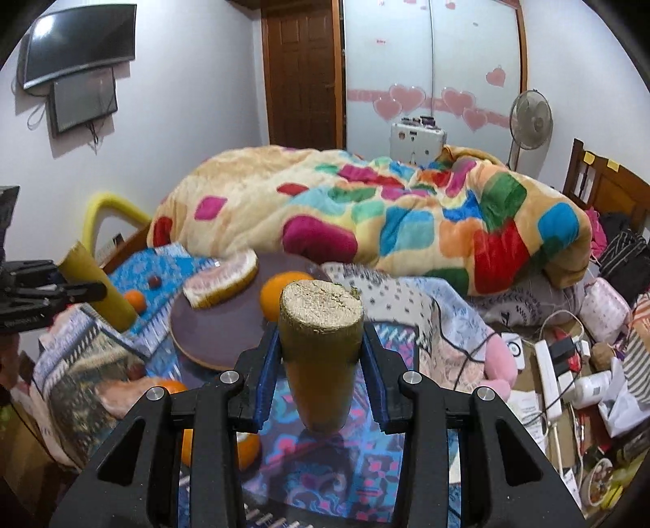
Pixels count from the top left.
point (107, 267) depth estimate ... 0.552 meters
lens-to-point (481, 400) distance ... 0.057 meters
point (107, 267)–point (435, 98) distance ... 2.176 meters
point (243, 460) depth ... 0.127 meters
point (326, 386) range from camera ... 0.102 meters
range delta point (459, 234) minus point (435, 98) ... -0.952 meters
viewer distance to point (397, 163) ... 0.954 meters
